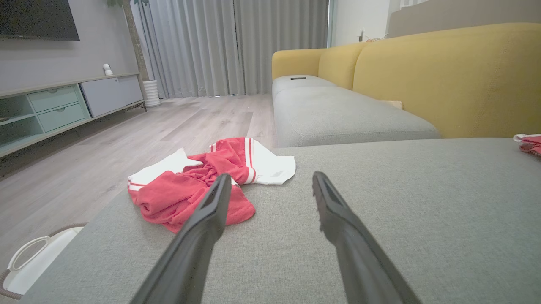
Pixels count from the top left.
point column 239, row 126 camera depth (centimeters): 201.7
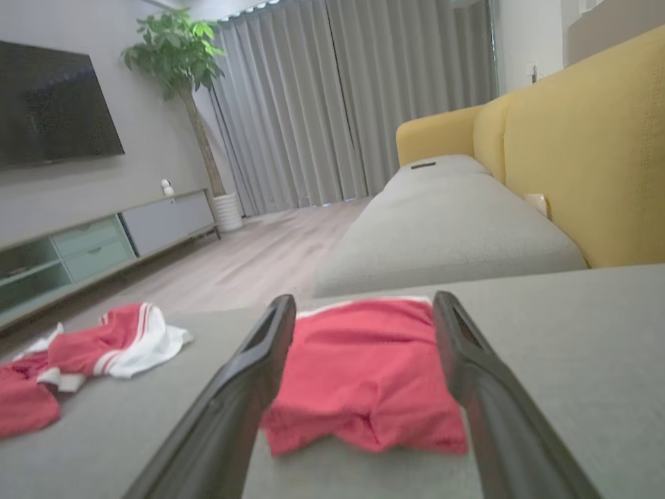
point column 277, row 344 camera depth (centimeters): 8.9
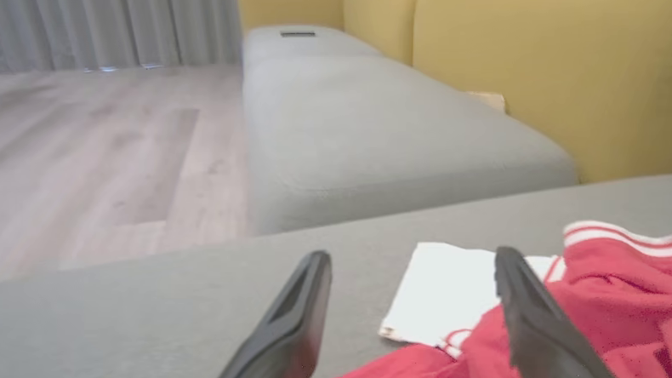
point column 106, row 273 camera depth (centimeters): 38.6
